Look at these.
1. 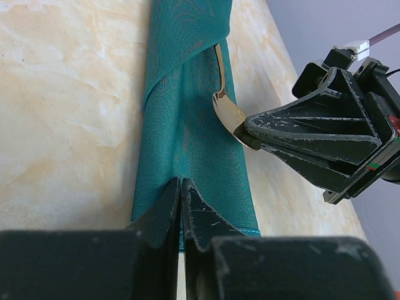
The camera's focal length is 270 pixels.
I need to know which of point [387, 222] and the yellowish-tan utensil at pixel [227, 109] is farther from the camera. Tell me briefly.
My answer is point [387, 222].

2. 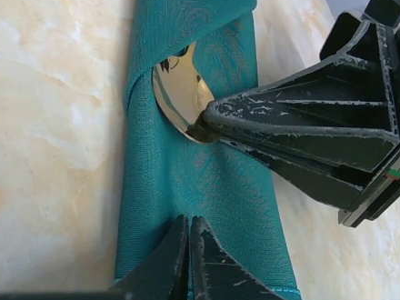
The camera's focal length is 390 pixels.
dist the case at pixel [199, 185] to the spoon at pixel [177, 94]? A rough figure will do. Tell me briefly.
That's roughly 40 mm.

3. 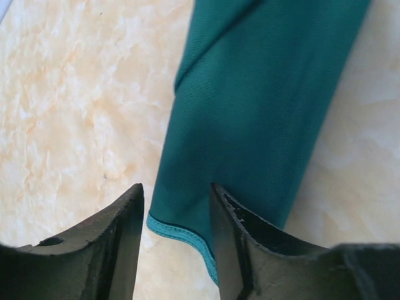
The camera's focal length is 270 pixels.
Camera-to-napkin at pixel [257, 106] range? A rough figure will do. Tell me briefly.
Roughly 127 mm from the viewpoint.

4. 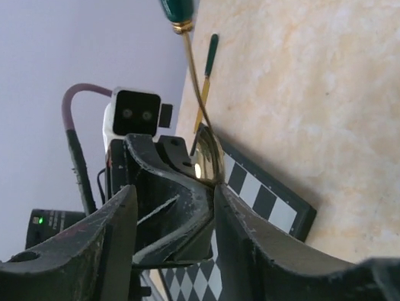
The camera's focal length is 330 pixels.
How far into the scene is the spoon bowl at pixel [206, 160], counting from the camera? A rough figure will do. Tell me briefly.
It's 174 mm away.

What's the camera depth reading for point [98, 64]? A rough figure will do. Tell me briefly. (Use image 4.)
Estimated at 746 mm.

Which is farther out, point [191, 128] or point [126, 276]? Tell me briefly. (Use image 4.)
Point [191, 128], it's more distant.

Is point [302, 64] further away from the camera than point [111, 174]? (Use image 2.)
yes

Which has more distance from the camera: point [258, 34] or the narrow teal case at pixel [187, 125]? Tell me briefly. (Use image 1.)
Point [258, 34], by depth.

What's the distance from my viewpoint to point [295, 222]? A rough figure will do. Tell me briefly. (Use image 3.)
About 134 mm from the camera.

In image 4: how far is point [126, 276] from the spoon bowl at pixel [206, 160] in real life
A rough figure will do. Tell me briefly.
It comes to 83 mm.

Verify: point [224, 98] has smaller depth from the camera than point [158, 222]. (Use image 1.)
no

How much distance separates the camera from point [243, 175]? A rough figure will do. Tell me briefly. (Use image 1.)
175 mm.

